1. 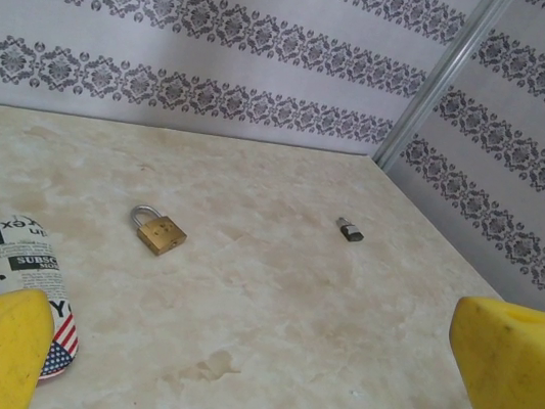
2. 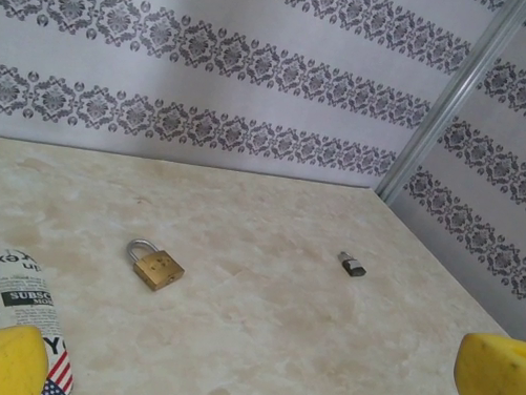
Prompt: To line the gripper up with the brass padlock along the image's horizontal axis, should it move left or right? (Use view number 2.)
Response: Left.

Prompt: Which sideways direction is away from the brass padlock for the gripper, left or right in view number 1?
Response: Right.

